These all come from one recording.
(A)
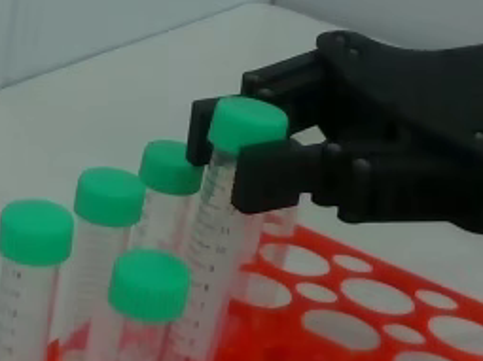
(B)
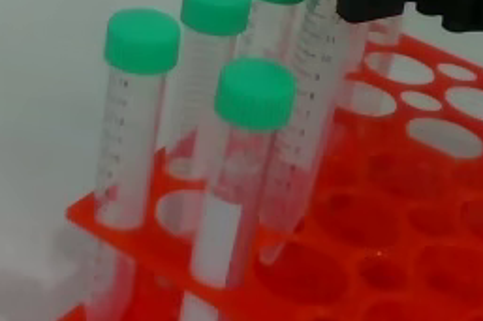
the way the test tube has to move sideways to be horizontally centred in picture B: right.
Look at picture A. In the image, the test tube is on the left.
